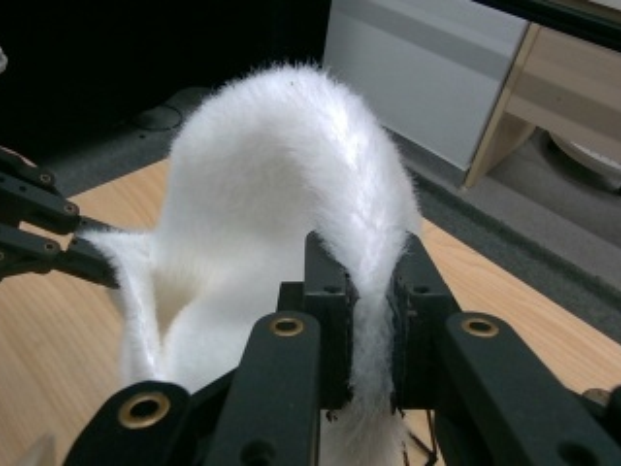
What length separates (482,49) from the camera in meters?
1.250

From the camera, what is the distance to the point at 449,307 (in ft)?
0.255

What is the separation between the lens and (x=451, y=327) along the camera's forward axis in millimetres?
69

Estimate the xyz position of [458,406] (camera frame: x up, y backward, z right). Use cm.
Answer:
(-2.8, -6.7, 2.4)

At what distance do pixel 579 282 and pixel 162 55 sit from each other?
1554 mm

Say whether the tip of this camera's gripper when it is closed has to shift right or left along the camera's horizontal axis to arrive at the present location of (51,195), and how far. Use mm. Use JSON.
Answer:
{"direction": "left", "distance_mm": 154}

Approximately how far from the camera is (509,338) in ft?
0.215

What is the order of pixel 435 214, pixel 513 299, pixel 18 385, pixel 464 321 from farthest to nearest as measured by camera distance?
1. pixel 435 214
2. pixel 513 299
3. pixel 18 385
4. pixel 464 321

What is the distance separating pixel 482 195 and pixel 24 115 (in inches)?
59.08

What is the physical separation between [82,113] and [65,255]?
4.486 feet

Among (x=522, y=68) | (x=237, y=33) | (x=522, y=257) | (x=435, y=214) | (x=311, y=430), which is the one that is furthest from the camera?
(x=237, y=33)

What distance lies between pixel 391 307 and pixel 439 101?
149.5cm

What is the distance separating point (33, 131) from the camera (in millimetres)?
1297

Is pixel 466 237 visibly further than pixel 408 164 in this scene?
No

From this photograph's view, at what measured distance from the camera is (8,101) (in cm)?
119.8

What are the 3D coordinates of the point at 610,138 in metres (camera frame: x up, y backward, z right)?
(0.262, -1.140, 0.835)

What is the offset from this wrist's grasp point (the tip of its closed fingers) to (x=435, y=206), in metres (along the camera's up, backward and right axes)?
(0.101, -1.389, 0.438)

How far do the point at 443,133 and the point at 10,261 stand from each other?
147.1 cm

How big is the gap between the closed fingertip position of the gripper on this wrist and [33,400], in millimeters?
340

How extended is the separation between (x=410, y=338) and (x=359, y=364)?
1.4cm

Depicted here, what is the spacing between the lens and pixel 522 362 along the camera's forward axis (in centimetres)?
6.0

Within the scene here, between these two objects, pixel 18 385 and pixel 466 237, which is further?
pixel 466 237

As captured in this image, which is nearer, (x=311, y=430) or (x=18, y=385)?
(x=311, y=430)

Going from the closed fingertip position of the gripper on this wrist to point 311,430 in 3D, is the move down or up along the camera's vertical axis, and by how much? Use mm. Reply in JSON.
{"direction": "down", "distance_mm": 17}

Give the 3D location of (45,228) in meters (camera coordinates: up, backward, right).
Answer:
(0.003, -0.236, -0.146)

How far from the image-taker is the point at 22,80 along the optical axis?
118.8 cm

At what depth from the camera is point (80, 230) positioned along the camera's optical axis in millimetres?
230
